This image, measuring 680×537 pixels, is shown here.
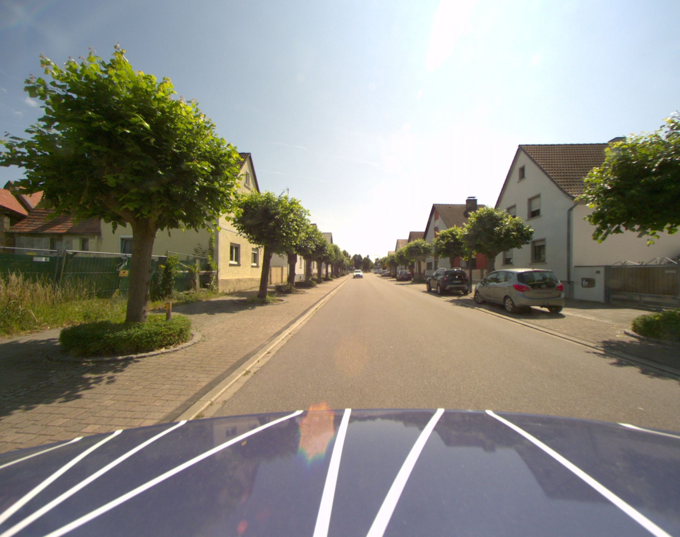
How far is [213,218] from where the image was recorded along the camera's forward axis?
5713 mm

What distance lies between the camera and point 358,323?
8.47 meters

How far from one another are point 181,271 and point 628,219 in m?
15.0

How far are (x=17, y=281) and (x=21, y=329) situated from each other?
1127 millimetres

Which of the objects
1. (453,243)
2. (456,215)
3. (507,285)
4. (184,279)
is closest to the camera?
(507,285)

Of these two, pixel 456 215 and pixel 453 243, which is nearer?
pixel 453 243

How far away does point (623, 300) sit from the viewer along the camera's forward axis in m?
10.8

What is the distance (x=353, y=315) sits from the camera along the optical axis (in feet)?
33.0

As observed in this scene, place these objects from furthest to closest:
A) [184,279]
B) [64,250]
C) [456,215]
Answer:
1. [456,215]
2. [64,250]
3. [184,279]

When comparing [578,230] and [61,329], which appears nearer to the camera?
[61,329]

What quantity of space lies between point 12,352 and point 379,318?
27.7 feet

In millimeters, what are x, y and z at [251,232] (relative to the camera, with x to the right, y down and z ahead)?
(-3741, -1519, 11802)

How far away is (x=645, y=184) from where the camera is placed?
20.0 ft

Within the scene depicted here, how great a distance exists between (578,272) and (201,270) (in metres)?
18.3

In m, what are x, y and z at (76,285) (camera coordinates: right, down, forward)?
(-7.54, 0.50, 8.12)

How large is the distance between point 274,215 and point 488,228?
35.0 feet

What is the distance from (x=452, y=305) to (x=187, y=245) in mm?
14767

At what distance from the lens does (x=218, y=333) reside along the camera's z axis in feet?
23.6

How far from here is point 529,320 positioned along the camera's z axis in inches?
352

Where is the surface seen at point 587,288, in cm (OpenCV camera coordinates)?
(1153, 94, 1236)

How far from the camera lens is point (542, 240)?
1527 centimetres

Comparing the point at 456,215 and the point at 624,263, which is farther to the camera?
the point at 456,215

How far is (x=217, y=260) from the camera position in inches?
595
